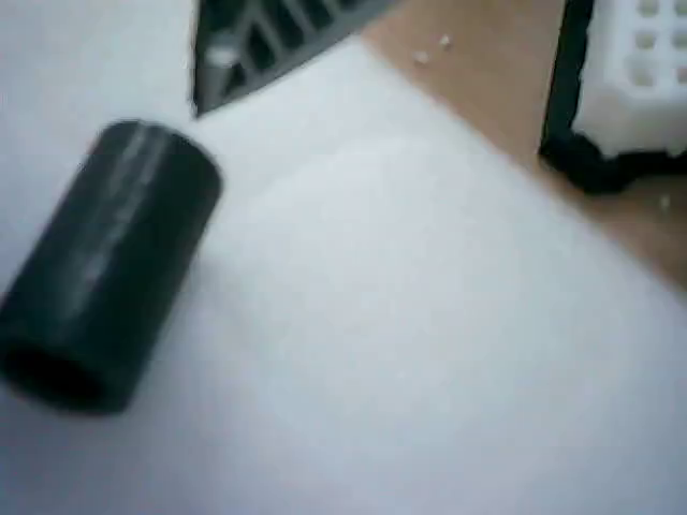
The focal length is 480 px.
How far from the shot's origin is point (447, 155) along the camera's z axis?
0.461ft

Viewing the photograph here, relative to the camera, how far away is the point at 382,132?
138 mm

